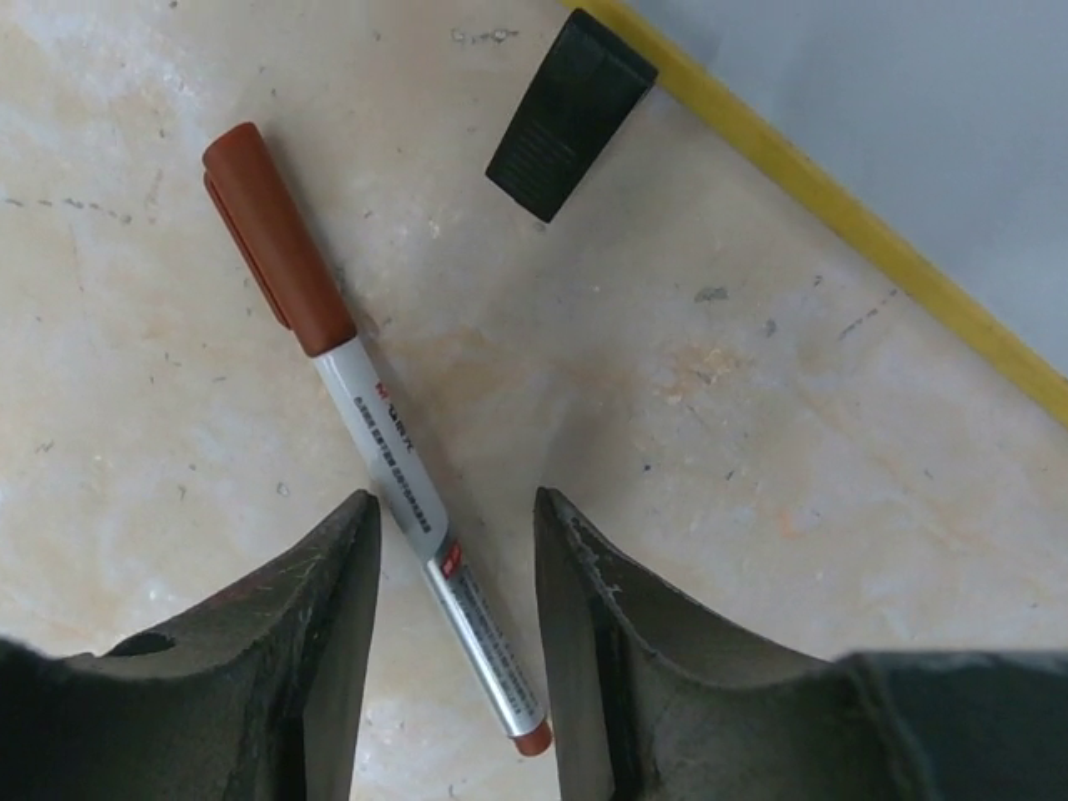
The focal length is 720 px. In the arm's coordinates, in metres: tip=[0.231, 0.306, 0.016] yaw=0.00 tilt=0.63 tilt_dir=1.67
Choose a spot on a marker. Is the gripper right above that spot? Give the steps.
Marker: at (247, 191)
Going straight down, the gripper lands at: (458, 499)
Gap right in the image ≈ -0.037 m
Gap up in the image ≈ 0.061 m
Image right, in the arm's axes = (cos(yaw), sin(yaw)) = (cos(0.00), sin(0.00)) = (1.000, 0.000)
Image up, in the arm's axes = (-sin(yaw), cos(yaw)) = (0.000, 1.000)
Move = gap right × image right + gap up × image up = -0.037 × (1.000, 0.000) + 0.061 × (0.000, 1.000) = (-0.037, 0.061) m
Target = tip + move = (0.231, 0.306) + (-0.037, 0.061) = (0.194, 0.367) m
Distance to move = √((-0.037)² + 0.061²) = 0.071 m
Lined up (within 0.02 m)? 0.071 ≥ 0.02, so no
